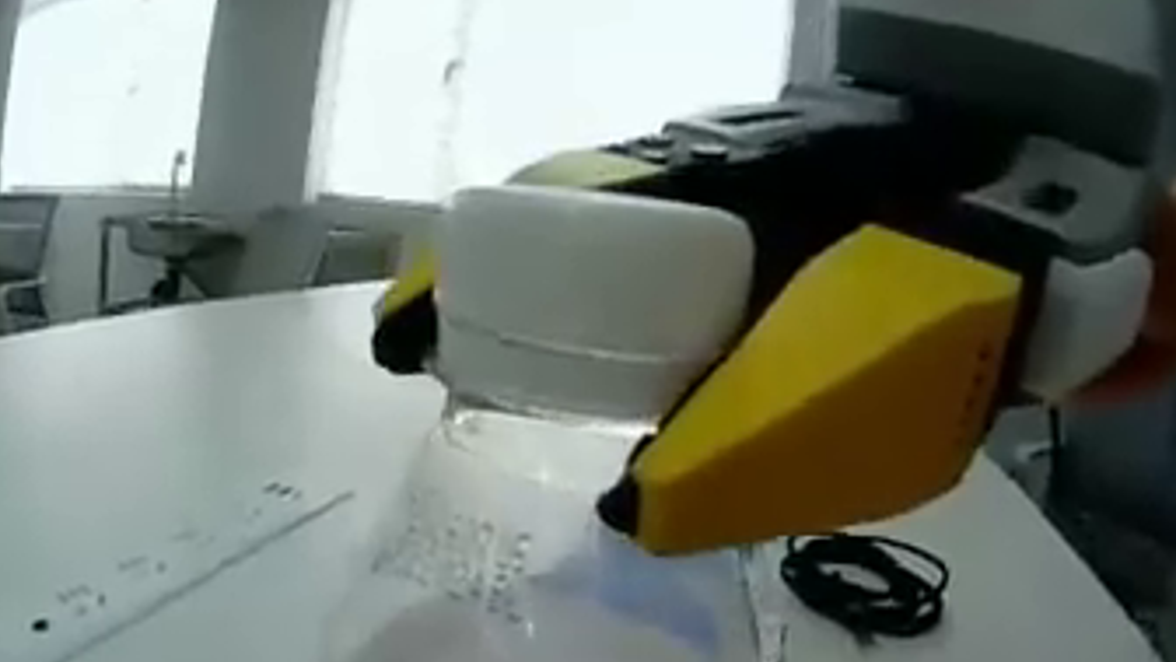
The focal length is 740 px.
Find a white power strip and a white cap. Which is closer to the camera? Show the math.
White power strip: at (1, 653), depth ~ 24.4 cm
White cap: at (586, 302), depth ~ 6.5 cm
Compare the depths: 6.5 < 24.4
Answer: white cap
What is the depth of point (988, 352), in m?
0.068
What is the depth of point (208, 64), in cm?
274.3
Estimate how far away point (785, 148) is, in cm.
11.6
